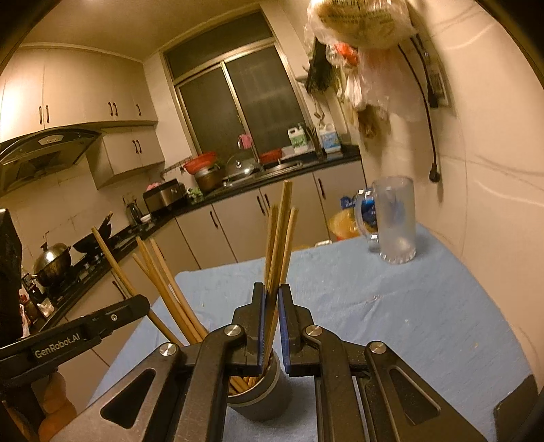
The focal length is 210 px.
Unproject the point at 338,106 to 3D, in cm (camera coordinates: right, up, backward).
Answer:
(47.0, 85.5, -113.9)

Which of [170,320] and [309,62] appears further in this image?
[309,62]

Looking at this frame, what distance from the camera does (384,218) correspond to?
0.327 meters

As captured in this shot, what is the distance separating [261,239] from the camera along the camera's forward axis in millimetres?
1513

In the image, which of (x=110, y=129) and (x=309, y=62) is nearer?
(x=309, y=62)

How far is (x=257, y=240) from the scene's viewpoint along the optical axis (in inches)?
59.89

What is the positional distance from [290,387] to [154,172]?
2.289 m

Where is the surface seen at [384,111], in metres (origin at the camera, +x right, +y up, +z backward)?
(0.431, 0.458, -0.587)

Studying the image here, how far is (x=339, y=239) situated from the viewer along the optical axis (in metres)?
0.835

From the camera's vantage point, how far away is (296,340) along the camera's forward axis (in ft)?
0.247

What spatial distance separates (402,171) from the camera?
661mm

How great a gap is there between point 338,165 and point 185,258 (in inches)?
51.23

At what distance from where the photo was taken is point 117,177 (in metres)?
1.345

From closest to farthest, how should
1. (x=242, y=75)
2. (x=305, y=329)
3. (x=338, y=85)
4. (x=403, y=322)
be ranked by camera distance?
(x=305, y=329), (x=403, y=322), (x=338, y=85), (x=242, y=75)

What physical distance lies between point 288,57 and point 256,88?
17.11 inches

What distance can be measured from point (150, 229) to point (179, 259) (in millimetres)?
337

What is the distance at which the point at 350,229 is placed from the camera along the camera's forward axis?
750 mm

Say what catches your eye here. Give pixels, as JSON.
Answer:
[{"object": "chopstick", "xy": [280, 238]}]
